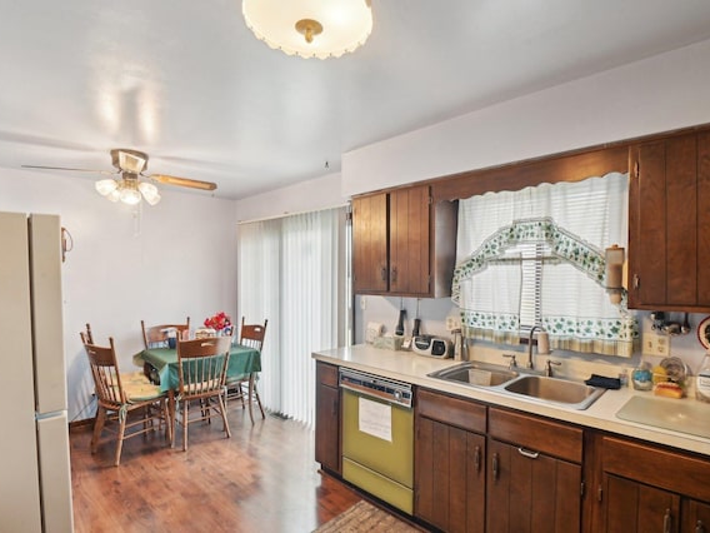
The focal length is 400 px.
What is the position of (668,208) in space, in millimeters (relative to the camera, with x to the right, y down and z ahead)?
(1395, -259, 1744)

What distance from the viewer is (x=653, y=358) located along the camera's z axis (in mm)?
2004

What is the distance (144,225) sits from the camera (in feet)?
14.4

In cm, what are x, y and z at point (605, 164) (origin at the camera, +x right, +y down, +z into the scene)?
(123, -50, 192)

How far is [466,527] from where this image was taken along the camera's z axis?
207cm

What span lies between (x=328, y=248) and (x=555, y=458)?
250 cm

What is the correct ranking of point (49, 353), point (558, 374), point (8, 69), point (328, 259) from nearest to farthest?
point (49, 353), point (8, 69), point (558, 374), point (328, 259)

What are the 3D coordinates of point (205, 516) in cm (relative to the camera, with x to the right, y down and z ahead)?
(-94, 157, 251)

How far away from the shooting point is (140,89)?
210cm

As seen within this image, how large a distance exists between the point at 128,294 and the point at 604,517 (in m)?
4.42

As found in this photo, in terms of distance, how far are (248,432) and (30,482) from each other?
8.87 feet

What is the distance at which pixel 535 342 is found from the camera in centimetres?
242

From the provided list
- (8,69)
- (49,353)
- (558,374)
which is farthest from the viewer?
(558,374)

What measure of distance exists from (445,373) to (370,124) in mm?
1643

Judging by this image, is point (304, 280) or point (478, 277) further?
point (304, 280)

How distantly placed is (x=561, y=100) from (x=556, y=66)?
0.23 m

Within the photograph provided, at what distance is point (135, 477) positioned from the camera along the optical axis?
299 centimetres

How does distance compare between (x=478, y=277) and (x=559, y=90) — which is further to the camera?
(x=478, y=277)

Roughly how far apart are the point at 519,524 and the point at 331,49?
2.16 meters

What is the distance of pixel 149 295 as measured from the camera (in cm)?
444

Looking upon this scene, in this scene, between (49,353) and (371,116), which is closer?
(49,353)

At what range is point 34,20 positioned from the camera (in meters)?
1.53

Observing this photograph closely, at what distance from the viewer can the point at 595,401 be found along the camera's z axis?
1839mm
